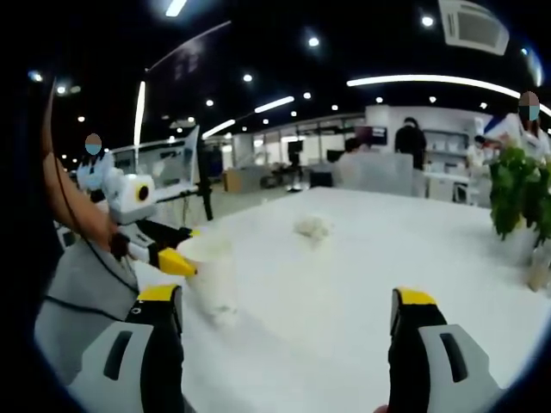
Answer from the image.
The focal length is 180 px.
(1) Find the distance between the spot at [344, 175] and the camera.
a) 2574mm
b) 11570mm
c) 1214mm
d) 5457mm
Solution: c
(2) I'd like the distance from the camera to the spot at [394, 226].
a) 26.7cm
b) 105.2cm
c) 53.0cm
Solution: c
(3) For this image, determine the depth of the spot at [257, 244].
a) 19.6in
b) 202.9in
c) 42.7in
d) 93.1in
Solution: a
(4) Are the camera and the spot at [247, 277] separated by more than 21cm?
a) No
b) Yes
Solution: b
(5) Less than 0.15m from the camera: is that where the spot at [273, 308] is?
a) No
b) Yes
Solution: a
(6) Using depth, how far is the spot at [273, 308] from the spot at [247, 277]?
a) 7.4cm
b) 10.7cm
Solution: b
